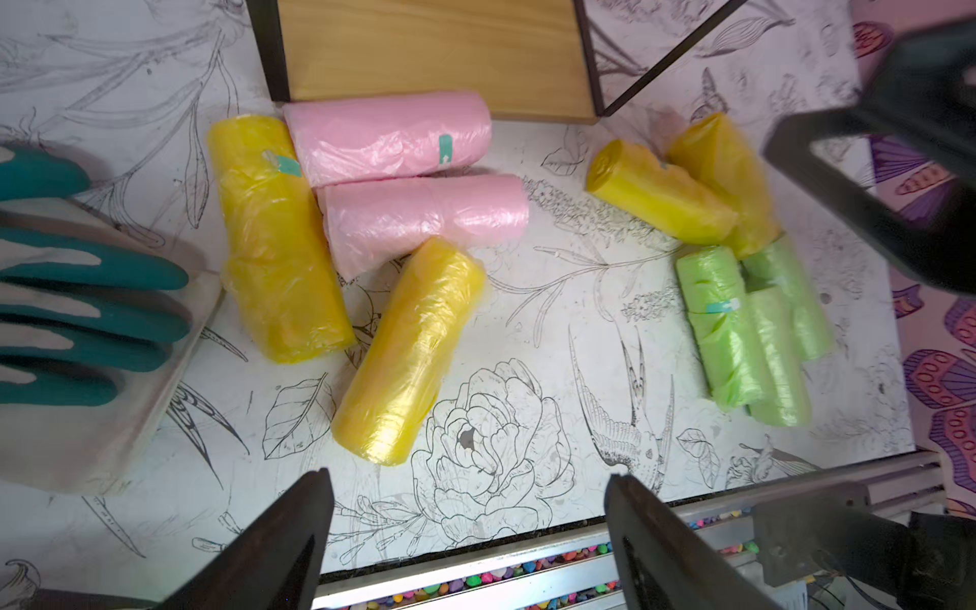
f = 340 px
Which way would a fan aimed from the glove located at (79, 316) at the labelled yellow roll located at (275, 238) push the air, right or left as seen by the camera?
right

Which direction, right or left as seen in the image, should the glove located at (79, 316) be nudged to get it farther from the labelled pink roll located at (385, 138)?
left

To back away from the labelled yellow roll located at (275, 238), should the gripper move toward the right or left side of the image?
right

